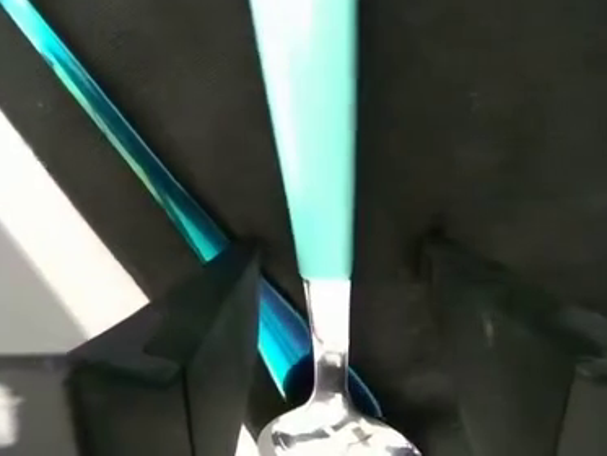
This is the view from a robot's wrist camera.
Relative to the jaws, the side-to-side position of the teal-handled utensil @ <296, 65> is 0.011m to the left.
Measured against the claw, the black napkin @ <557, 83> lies right.
